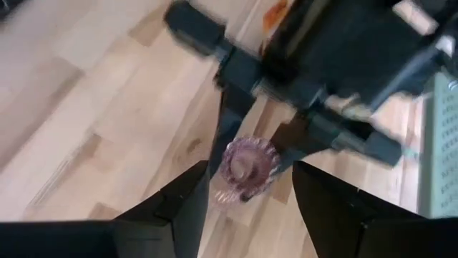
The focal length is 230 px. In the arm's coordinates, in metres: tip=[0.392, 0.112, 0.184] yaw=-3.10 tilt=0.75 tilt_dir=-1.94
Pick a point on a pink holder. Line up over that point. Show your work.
Pink holder: pixel (245, 168)
Going straight down, the gripper lands at: (186, 192)
Offset right in the picture: about 0.018 m
Offset up in the picture: about 0.010 m
Picture right, in the arm's axes = (cos(yaw), sin(yaw)) = (cos(-3.10), sin(-3.10)) = (-0.999, -0.042)
Picture up, in the arm's axes = (-sin(yaw), cos(yaw)) = (0.042, -0.999)
Move = offset right * picture right + offset up * picture up = 0.018 * (-0.999, -0.042) + 0.010 * (0.042, -0.999) = (-0.018, -0.011) m
New position = tip + move = (0.392, 0.112) + (-0.018, -0.011) = (0.374, 0.101) m
Length of the move = sqrt((-0.018)^2 + (-0.011)^2) = 0.021 m
Lined up before the move (within 0.02 m)? 0.021 >= 0.02, so no
